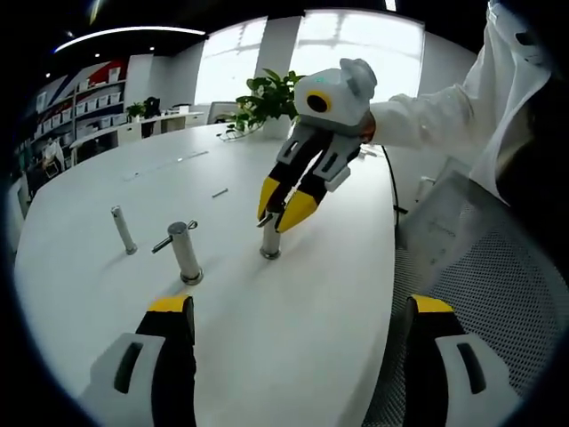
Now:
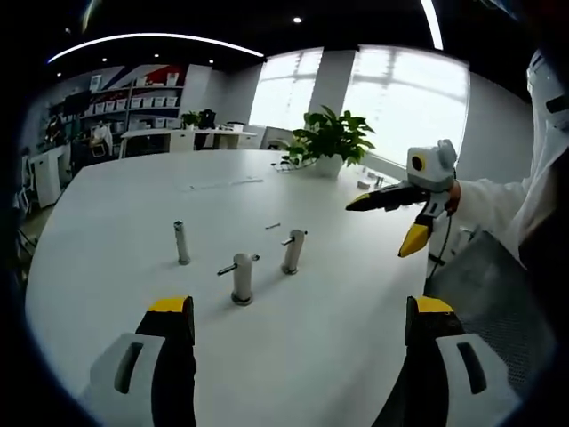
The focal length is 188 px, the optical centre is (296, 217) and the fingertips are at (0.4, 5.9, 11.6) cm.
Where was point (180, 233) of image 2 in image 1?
[118, 218]
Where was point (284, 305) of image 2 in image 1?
[239, 275]
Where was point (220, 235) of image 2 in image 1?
[165, 214]
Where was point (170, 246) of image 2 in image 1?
[116, 238]
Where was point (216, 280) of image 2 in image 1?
[163, 263]
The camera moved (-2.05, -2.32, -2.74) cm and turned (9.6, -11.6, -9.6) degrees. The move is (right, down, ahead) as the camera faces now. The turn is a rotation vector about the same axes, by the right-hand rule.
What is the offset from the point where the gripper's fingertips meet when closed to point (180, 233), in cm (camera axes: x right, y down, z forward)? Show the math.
Same point in image 1: (118, 218)
Lens distortion: too large to triangulate
Depth by eye ~ 20.7 cm
Right of the camera ~ -14.9 cm
Down from the camera ~ 2.0 cm
Offset = (right, down, depth) - fingertips = (-14.9, 2.0, 20.7) - (0.4, 5.9, 11.6) = (-15.3, -3.9, 9.1) cm
Is that point where the fingertips would close? no
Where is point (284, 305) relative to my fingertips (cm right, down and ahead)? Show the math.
Same point in image 1: (239, 275)
Lens distortion: too large to triangulate
Depth by eye ~ 21.6 cm
Right of the camera ~ -1.6 cm
Down from the camera ~ 10.9 cm
Offset = (right, down, depth) - fingertips = (-1.6, 10.9, 21.6) - (0.4, 5.9, 11.6) = (-2.0, 5.0, 10.0) cm
Is that point where the fingertips would close? no
